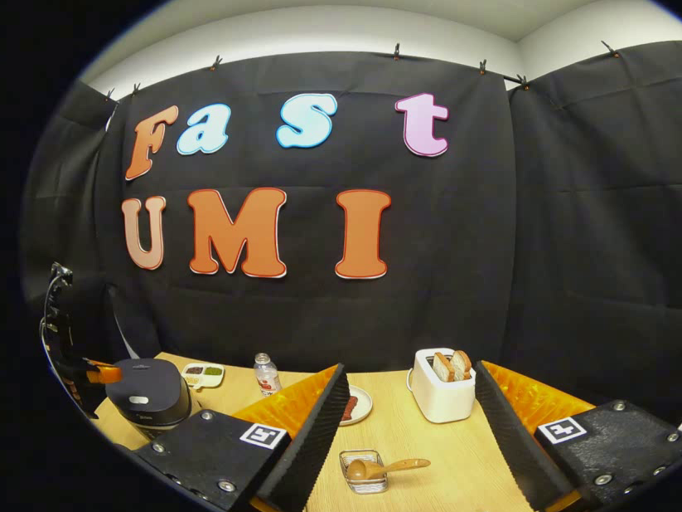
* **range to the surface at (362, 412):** 56.3cm.
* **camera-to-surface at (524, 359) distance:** 69.1cm.
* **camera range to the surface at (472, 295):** 80.2cm.
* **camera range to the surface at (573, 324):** 52.5cm.
